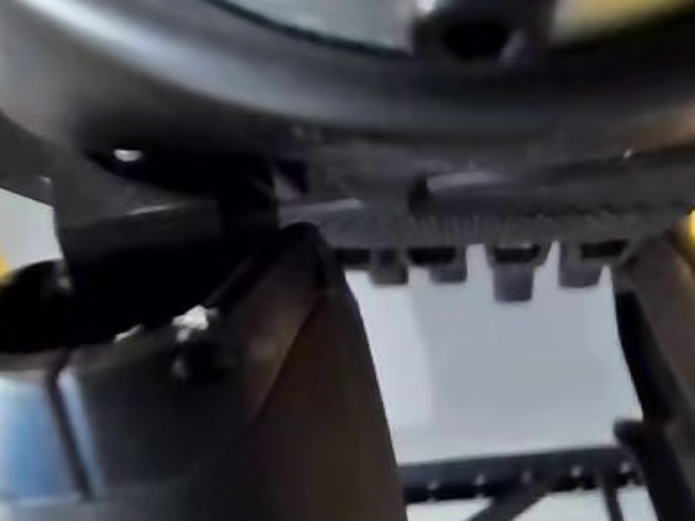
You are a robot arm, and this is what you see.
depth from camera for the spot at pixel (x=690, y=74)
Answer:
2.0 in
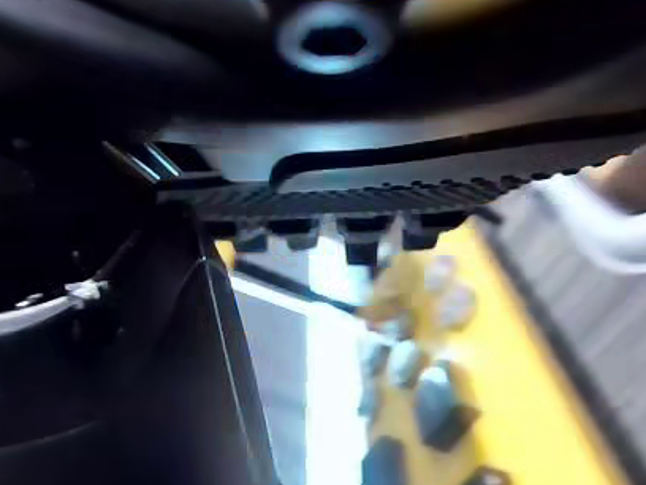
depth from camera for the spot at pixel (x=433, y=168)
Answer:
2.5 in
